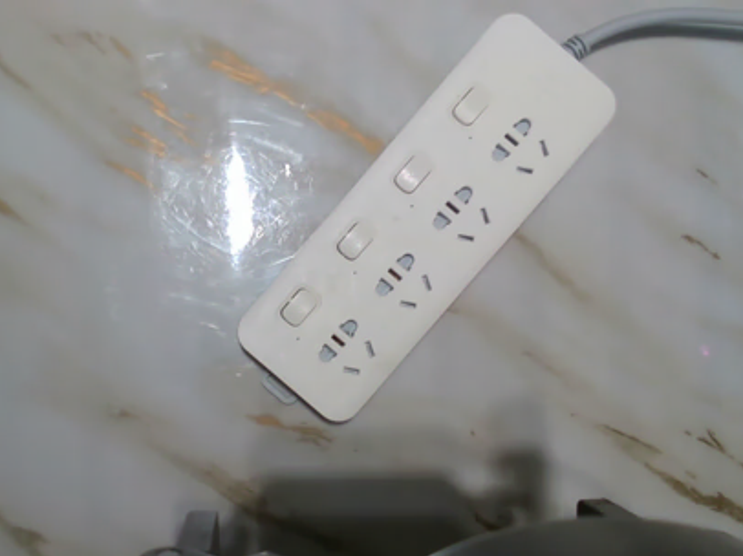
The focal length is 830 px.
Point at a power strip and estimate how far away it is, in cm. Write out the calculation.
Location: (495, 138)
Edge pixels: (284, 383), (568, 53)
Size in the image = √((568 - 284)² + (383 - 53)²) = 435 px
Real size ≈ 20.8 cm
Depth = focal length · real size / size in the image = 830 · 20.8 / 435 = 39.7 cm
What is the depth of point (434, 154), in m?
0.40
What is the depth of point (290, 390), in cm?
42.4
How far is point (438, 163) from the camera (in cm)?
39.7
